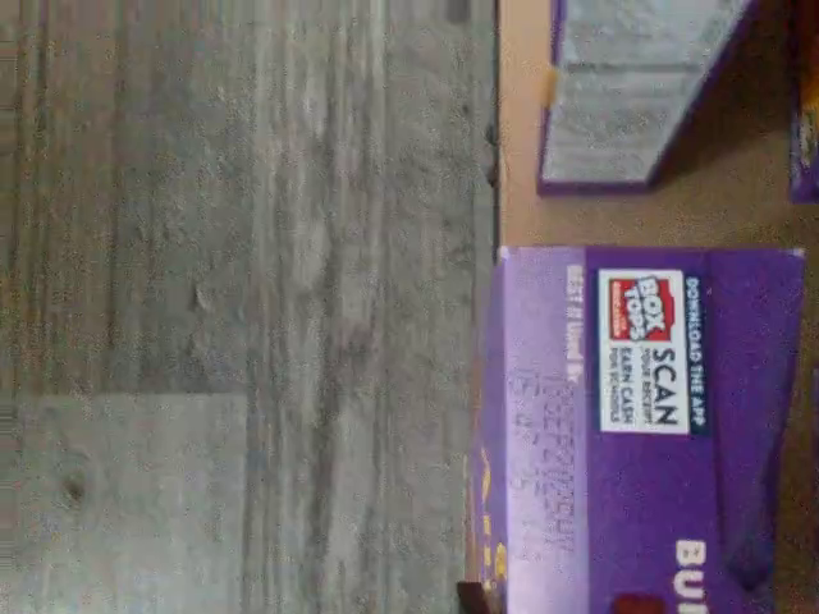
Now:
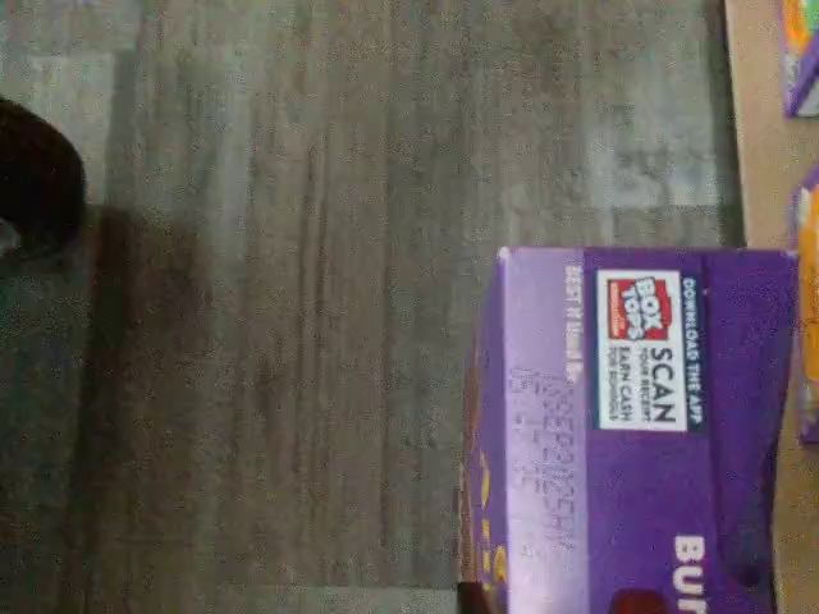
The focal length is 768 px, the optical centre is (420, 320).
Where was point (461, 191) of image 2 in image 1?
out of view
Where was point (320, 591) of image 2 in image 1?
[43, 402]
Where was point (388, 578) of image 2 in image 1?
[118, 385]
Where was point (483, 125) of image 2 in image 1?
out of view
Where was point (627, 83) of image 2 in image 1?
out of view
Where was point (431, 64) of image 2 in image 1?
out of view
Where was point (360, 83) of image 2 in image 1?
out of view
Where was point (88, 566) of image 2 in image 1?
out of view
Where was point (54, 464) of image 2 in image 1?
out of view
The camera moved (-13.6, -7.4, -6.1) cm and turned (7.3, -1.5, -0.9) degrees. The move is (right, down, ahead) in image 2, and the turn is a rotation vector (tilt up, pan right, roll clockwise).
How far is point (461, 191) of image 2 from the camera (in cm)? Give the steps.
In image 1: out of view, so can't triangulate
Depth by eye ≈ 54.1 cm
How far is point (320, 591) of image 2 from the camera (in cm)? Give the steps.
In image 1: (43, 402)
Lens distortion: small
Corrected for the turn = (43, 402) rotated by (-7.3, 1.5, 0.9) degrees = (58, 495)
Parallax in x = 58 − 320 = -262 px
Pixels from centre = 58 − 420 = -362 px
Depth = (focal length × move right − pixels from centre × move ahead) / parallax = (768 × (-13.6) − (-362) × (-6.1)) / (-262) = (-10444.8 − 2208.2) / (-262) = -12653 / (-262) = 48.3 cm
